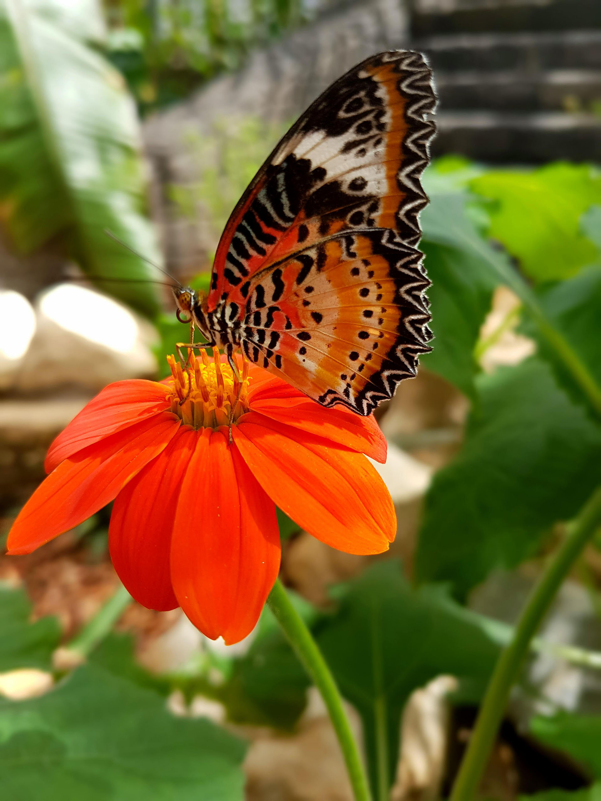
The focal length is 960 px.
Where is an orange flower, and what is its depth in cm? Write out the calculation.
Position in the image: (210, 488)
Opposite edges: (27, 501), (380, 482)
Apparent size = √((380 - 27)² + (501 - 482)²) = 354 px
Physical size ≈ 6.0 cm
Depth = focal length × physical size / apparent size = 960 × 6.0 / 354 = 16.3 cm
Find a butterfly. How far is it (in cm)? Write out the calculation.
Position in the image: (331, 242)
Opposite edges: (292, 384), (388, 53)
Apparent size = √((388 - 292)² + (384 - 53)²) = 345 px
Physical size ≈ 6.6 cm
Depth = focal length × physical size / apparent size = 960 × 6.6 / 345 = 18.4 cm
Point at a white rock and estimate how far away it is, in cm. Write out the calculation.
Position in the image: (86, 341)
Opposite edges: (30, 346), (155, 338)
Apparent size = √((155 - 30)² + (346 - 338)²) = 125 px
Physical size ≈ 8.4 cm
Depth = focal length × physical size / apparent size = 960 × 8.4 / 125 = 64.5 cm
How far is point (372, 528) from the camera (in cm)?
16.0
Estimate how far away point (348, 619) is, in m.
0.304
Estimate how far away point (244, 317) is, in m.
0.195
